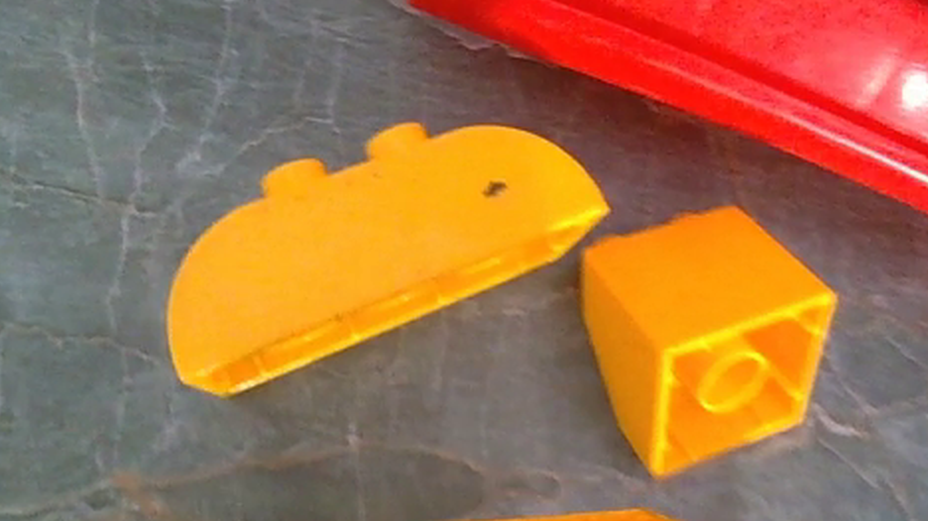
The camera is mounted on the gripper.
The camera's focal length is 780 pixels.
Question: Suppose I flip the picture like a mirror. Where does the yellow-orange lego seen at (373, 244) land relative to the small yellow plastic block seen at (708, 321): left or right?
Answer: Right

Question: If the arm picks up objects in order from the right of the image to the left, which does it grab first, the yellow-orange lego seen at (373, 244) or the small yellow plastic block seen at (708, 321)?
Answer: The small yellow plastic block

